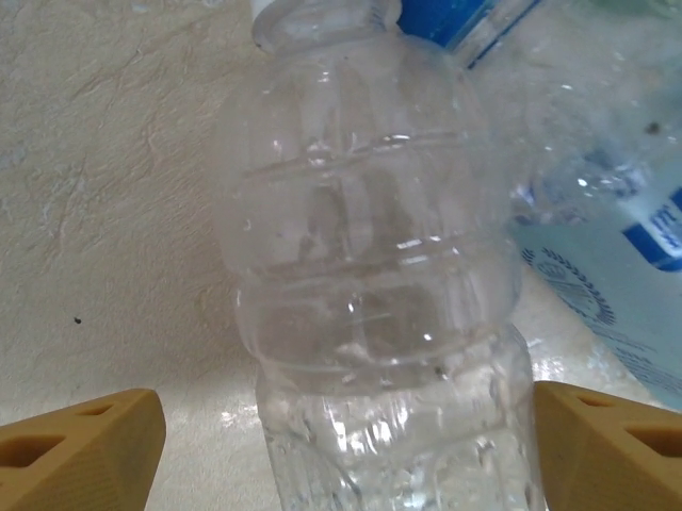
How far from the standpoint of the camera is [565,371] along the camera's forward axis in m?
0.137

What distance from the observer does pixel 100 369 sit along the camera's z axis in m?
0.127

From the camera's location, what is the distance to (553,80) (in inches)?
3.58

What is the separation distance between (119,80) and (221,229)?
52mm

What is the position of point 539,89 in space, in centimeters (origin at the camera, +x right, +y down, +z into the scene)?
(4.5, -3.6, 9.2)

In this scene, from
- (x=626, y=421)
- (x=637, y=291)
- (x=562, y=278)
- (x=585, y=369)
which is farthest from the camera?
(x=585, y=369)

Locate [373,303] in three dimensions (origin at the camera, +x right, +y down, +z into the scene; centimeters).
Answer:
(0.8, 1.1, 8.9)

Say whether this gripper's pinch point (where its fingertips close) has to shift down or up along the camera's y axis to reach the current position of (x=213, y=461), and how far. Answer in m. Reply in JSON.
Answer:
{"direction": "down", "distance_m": 0.033}

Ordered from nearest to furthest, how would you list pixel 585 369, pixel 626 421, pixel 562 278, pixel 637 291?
pixel 626 421, pixel 637 291, pixel 562 278, pixel 585 369

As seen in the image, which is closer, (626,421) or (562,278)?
(626,421)

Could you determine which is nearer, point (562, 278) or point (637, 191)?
point (637, 191)

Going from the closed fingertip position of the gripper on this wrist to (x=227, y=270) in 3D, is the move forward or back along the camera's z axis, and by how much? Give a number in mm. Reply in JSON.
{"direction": "forward", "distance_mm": 32}

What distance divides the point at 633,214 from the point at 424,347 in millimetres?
48

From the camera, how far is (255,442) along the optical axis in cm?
13.2

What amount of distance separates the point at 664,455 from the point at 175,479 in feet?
0.426

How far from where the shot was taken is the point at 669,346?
0.319ft

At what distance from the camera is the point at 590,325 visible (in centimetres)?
12.5

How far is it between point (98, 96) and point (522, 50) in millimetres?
114

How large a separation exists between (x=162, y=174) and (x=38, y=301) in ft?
0.176

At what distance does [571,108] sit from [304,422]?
0.089 metres

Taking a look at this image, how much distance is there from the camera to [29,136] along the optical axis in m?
0.119

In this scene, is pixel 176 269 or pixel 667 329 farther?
pixel 176 269

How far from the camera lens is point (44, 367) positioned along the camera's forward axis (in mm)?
125

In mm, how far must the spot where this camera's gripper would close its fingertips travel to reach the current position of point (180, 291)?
62

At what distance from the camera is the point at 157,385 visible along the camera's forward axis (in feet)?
0.421

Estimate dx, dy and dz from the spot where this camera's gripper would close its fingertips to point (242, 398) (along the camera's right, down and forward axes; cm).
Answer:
(-3.1, 1.2, 3.7)

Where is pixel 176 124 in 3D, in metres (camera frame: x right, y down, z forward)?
(-0.047, -0.038, 0.121)
